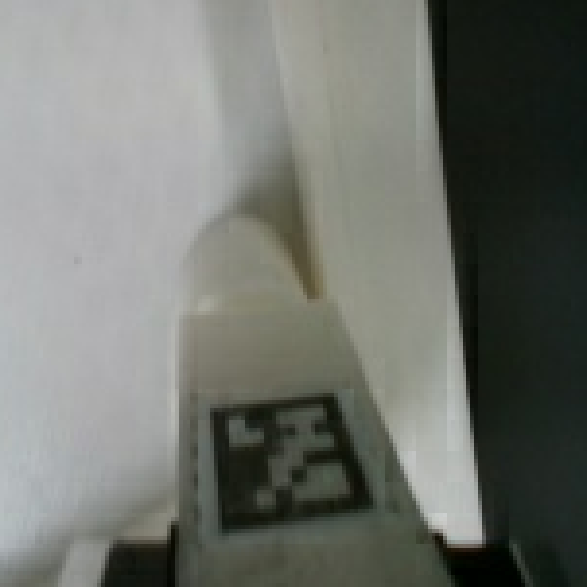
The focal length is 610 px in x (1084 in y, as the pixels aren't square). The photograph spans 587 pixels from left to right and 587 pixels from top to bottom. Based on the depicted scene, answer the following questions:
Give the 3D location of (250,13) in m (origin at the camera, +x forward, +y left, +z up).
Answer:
(0.138, 0.010, 0.036)

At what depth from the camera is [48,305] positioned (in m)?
0.14

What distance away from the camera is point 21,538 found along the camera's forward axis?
0.15 meters

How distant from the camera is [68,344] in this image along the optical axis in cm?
14.4

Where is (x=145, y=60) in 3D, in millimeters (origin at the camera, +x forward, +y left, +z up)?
(136, 33, 29)

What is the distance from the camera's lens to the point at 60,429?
14.8 cm

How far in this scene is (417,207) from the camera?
0.13 meters

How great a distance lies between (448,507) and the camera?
0.462 ft

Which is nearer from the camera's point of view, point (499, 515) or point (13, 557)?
point (13, 557)

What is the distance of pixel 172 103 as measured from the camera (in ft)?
0.45

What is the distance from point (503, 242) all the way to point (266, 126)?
66 mm

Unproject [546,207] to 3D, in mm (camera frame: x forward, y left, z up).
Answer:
(163, -66, 13)

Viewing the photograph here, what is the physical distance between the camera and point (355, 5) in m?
0.12

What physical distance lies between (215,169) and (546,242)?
3.45 inches

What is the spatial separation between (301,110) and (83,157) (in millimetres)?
53

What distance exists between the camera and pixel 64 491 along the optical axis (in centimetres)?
15.1

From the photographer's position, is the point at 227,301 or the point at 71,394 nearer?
the point at 227,301

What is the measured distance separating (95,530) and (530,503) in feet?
0.39

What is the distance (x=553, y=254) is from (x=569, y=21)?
0.112ft

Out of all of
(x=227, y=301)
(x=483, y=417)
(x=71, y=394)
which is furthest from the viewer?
(x=483, y=417)

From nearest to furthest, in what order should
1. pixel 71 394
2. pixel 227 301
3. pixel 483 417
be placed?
pixel 227 301, pixel 71 394, pixel 483 417

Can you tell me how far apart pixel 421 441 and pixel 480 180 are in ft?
0.15

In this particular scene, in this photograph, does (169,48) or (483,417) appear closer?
(169,48)
